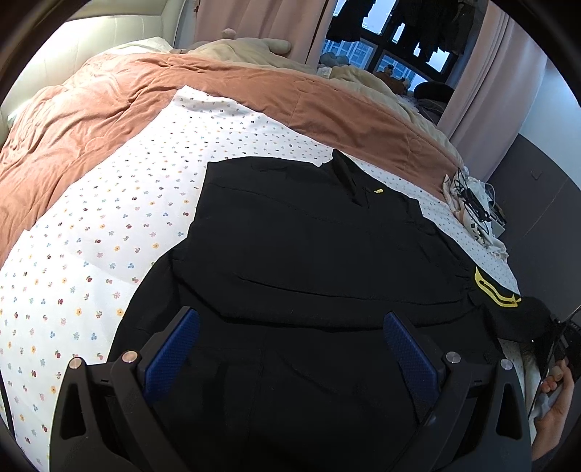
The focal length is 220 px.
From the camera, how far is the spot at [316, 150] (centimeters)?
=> 47.7 centimeters
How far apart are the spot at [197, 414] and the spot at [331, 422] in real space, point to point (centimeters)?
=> 10.2 centimeters
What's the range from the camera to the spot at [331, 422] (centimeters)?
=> 13.3 centimeters
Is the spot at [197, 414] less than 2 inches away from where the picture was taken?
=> No
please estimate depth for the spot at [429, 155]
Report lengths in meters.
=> 0.598 meters
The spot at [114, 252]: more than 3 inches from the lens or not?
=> Yes
